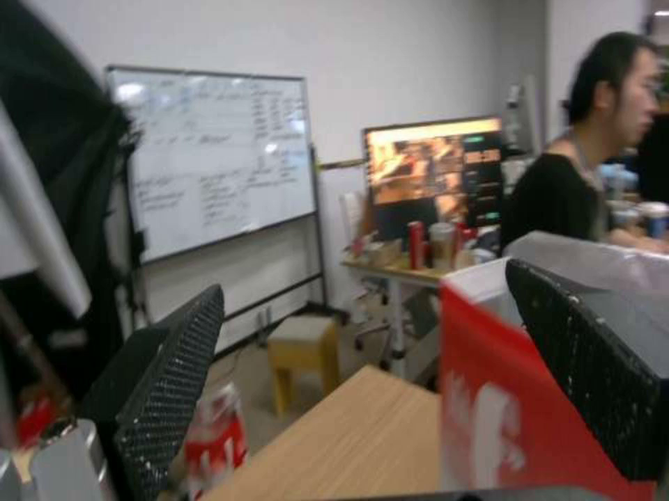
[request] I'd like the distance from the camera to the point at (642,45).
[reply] 95.5 centimetres from the camera.
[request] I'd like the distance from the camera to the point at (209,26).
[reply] 239.7 centimetres from the camera.
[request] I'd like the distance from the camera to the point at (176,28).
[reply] 224.9 centimetres from the camera.
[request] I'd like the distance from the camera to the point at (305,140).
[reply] 294.3 centimetres from the camera.
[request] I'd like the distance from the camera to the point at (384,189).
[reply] 140.3 centimetres from the camera.
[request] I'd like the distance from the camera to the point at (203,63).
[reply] 238.5 centimetres from the camera.
